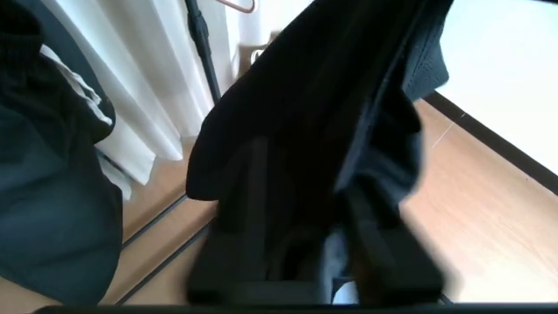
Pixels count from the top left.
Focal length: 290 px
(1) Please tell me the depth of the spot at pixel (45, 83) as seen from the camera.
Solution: 13.5 inches
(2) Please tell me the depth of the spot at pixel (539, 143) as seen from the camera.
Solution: 46.2 inches
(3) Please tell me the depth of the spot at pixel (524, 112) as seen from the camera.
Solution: 45.0 inches
